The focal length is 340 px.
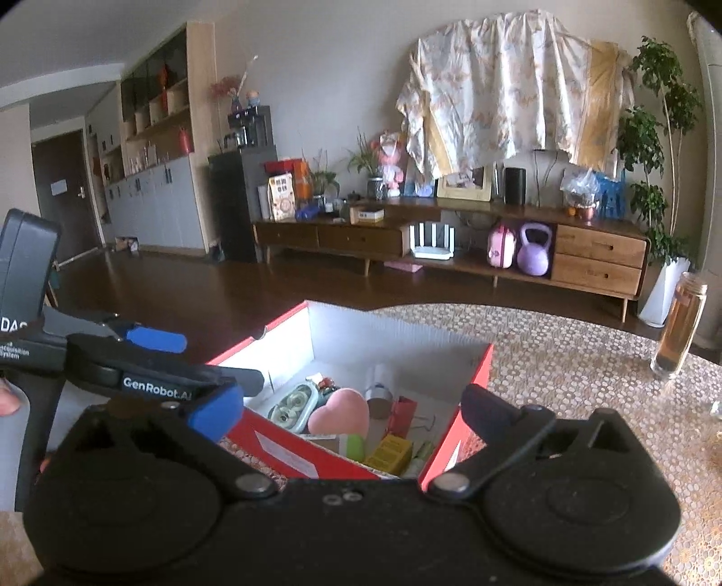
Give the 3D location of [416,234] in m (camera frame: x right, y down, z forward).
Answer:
(0.363, -0.429, 1.924)

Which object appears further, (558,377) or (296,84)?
(296,84)

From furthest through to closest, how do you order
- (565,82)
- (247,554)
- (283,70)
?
(283,70), (565,82), (247,554)

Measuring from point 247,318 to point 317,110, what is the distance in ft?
4.944

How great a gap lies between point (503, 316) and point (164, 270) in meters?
2.947

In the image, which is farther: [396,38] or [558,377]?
[396,38]

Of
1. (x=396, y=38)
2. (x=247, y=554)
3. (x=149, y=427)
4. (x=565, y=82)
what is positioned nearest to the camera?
(x=247, y=554)

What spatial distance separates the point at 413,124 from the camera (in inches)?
66.29

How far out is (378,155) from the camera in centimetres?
192.5

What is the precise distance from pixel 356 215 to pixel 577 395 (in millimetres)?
1712

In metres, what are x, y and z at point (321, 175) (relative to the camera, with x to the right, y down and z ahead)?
(-0.235, -0.941, 2.264)

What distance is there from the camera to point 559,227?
1377mm

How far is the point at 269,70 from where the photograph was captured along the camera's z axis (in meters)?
2.070

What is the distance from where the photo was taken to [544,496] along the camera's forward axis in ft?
0.153

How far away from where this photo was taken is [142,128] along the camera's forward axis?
280.2 centimetres

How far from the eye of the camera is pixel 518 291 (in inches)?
68.44

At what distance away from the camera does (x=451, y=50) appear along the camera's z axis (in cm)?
140.7

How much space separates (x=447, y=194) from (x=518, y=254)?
57.4 cm

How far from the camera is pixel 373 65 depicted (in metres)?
1.719

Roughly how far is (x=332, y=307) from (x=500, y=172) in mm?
1636

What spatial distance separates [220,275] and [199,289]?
239 millimetres

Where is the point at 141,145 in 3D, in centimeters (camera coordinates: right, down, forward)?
(-262.0, -198.2, 316.4)

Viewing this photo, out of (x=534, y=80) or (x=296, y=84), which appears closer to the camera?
(x=534, y=80)
